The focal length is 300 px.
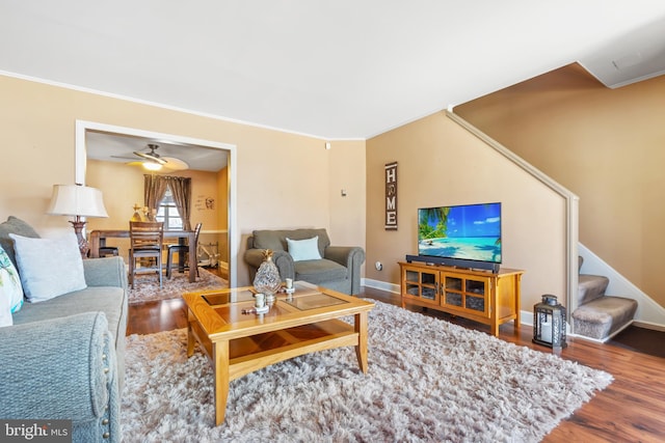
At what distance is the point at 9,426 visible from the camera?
72 centimetres

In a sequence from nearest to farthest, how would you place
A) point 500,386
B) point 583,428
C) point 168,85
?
point 583,428 → point 500,386 → point 168,85

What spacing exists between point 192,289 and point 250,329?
3.28 metres

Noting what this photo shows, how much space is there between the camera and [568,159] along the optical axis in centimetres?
339

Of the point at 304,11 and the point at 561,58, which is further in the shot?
the point at 561,58

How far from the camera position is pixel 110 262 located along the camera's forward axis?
2.19m

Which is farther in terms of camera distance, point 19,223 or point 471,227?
point 471,227

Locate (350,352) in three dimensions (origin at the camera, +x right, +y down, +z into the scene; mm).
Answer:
(128, 922, 2115)

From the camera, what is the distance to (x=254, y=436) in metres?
1.28

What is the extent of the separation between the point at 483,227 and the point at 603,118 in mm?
1839

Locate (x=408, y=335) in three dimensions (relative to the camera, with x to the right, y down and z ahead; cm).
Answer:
(61, 92, 241)

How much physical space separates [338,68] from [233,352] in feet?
8.05

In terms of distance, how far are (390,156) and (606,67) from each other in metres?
2.36

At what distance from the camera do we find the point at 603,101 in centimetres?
315

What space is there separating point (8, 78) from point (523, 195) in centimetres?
506

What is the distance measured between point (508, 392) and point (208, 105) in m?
3.89

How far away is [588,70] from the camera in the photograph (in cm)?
279

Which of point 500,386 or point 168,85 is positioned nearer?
point 500,386

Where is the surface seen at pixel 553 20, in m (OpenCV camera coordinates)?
(1.52, -1.39, 2.07)

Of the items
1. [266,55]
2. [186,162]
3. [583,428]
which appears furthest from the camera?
[186,162]

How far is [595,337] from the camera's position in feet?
7.91

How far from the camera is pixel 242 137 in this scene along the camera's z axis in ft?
13.6

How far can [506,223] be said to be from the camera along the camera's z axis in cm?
305
